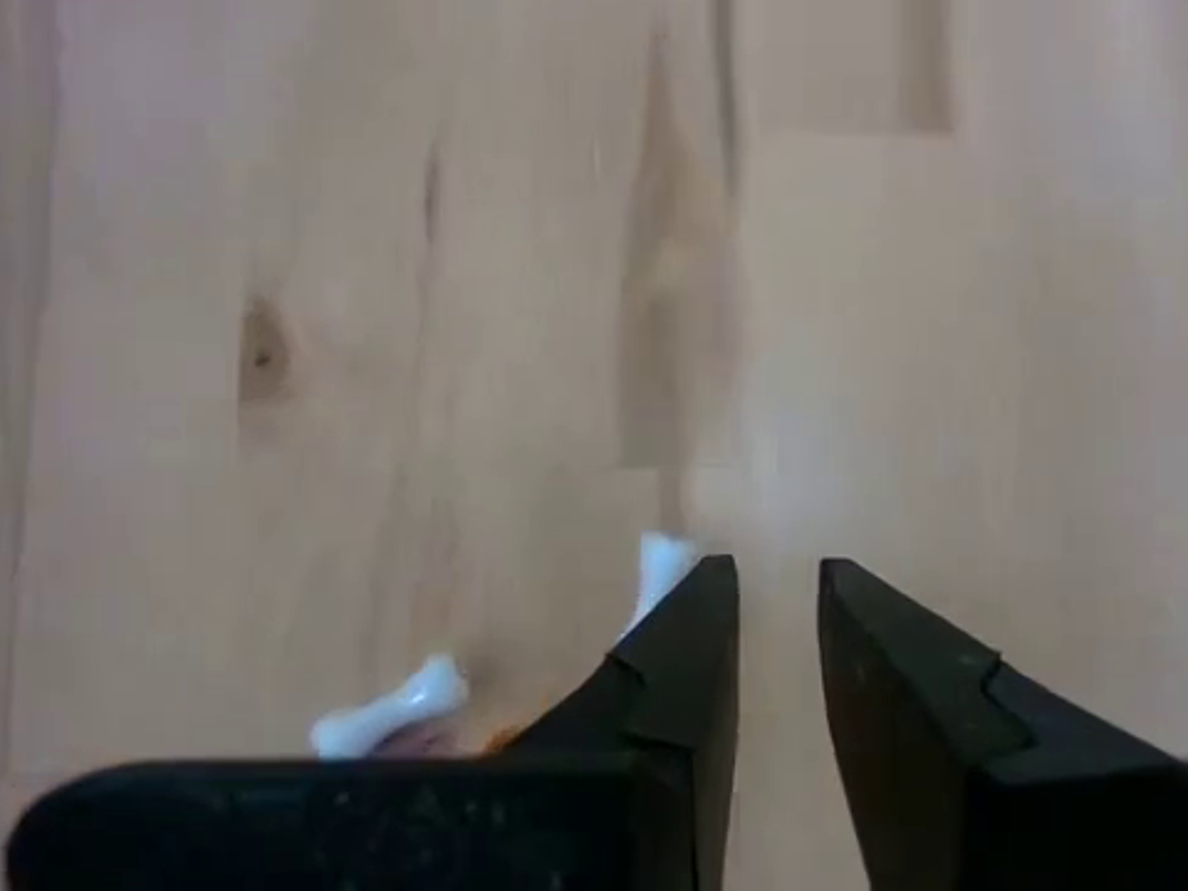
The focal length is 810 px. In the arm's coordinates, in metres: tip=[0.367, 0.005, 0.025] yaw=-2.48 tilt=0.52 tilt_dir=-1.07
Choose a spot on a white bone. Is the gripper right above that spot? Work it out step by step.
White bone: pixel (429, 696)
Going straight down, the gripper lands at: (749, 591)
Gap right in the picture ~ -0.053 m
Gap up in the picture ~ -0.017 m
Picture right, in the arm's axes = (cos(yaw), sin(yaw)) = (cos(-2.48), sin(-2.48)) = (-0.789, -0.614)
Picture up, in the arm's axes = (-sin(yaw), cos(yaw)) = (0.614, -0.789)
Move = gap right * picture right + gap up * picture up = -0.053 * (-0.789, -0.614) + (-0.017) * (0.614, -0.789) = (0.031, 0.046) m
Target = tip + move = (0.367, 0.005) + (0.031, 0.046) = (0.398, 0.051) m
Distance to move = sqrt(0.031**2 + 0.046**2) = 0.055 m
Lined up (within 0.02 m)? 0.055 >= 0.02, so no
